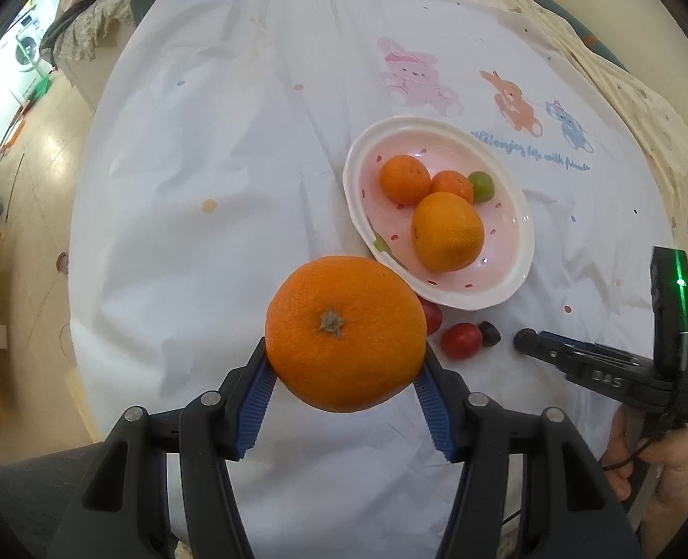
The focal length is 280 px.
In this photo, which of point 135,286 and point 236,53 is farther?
point 236,53

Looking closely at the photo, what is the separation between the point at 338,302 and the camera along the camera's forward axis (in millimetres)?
88

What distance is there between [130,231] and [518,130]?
0.464 meters

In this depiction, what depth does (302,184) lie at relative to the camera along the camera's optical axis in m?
0.211

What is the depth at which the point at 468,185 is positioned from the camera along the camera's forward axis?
0.733ft

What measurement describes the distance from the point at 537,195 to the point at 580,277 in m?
0.119

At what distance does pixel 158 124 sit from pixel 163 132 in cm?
1.7

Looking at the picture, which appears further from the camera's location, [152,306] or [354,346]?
[152,306]

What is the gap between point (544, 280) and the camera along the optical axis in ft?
0.802

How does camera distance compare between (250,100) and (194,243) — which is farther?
(250,100)

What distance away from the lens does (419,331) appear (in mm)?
93

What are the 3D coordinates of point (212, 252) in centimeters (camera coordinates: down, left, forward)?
(-1.8, 9.0, 17.7)

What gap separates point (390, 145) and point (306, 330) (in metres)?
0.222

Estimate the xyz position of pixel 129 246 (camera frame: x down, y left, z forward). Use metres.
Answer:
(-0.024, 0.159, 0.161)

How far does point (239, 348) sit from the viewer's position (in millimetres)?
166

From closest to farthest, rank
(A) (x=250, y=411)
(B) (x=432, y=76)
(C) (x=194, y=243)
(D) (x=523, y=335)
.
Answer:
1. (A) (x=250, y=411)
2. (C) (x=194, y=243)
3. (D) (x=523, y=335)
4. (B) (x=432, y=76)

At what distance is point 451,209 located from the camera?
0.604 ft

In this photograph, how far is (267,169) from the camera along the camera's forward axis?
0.202 m

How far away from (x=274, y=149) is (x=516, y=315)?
0.266 metres

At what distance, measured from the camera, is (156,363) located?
0.476 feet

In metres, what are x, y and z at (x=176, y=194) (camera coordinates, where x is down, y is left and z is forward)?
(-0.063, 0.125, 0.175)

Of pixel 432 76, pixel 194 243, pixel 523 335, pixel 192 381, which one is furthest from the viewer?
pixel 432 76

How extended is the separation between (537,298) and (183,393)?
320mm
